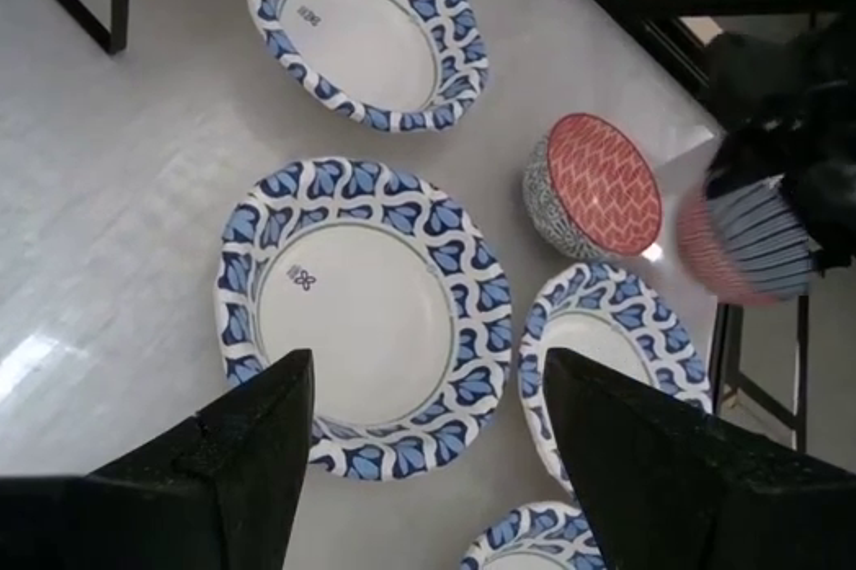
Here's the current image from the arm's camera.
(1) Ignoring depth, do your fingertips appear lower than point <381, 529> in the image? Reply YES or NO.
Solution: NO.
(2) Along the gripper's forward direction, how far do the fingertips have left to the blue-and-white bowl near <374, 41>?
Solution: About 35.8 centimetres.
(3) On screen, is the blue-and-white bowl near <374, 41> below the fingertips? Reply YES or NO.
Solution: NO.
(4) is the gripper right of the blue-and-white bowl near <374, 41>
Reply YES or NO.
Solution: YES.
